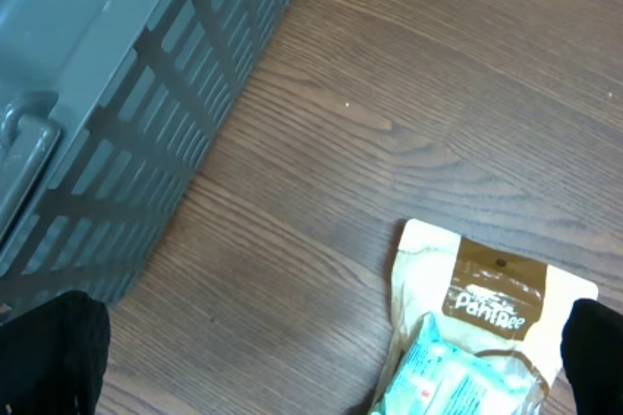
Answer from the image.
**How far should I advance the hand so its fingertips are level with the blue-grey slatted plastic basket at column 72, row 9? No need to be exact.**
37 cm.

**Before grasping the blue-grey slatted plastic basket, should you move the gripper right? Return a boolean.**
False

